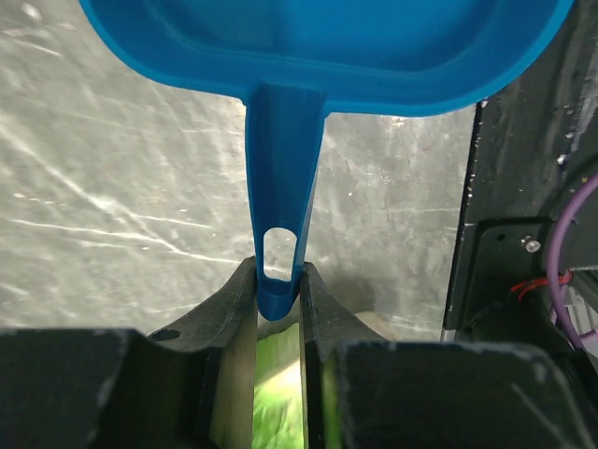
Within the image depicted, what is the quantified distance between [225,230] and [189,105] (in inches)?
3.74

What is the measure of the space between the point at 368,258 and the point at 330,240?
0.04 meters

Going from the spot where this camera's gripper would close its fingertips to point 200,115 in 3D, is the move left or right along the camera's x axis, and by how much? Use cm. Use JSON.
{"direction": "left", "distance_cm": 5.6}

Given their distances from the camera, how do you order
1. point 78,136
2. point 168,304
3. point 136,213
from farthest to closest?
1. point 168,304
2. point 136,213
3. point 78,136

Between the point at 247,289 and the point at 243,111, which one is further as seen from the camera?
the point at 243,111

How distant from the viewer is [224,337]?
75mm

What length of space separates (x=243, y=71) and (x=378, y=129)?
155 millimetres

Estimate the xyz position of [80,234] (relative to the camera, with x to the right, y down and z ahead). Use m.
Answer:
(-0.169, 0.006, 0.283)

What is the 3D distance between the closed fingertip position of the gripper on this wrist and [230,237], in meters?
0.14

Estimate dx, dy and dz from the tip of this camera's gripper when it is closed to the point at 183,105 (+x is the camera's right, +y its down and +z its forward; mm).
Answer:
(-66, -94, 80)

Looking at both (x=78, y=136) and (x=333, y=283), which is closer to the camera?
(x=78, y=136)

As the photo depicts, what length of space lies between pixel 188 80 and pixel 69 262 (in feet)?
0.87

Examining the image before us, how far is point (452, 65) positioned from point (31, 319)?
39.4 centimetres

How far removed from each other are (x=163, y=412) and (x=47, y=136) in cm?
26.0

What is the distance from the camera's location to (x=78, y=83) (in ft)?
0.73

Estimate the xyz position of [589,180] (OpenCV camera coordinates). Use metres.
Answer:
(0.192, -0.031, 0.239)

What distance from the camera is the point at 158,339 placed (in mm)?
73

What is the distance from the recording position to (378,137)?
0.24 metres

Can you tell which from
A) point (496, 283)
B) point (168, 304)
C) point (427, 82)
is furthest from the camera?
point (168, 304)

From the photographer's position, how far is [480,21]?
0.316 feet

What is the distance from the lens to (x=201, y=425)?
6.1 cm

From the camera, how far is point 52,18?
0.670 feet

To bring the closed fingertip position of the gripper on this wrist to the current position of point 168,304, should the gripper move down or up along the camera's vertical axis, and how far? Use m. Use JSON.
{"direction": "down", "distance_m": 0.051}

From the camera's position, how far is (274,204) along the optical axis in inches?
4.54

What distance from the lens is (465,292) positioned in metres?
0.31

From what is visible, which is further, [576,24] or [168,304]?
[168,304]

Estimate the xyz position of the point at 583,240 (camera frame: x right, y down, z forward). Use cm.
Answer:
(21.9, 1.1, 27.7)
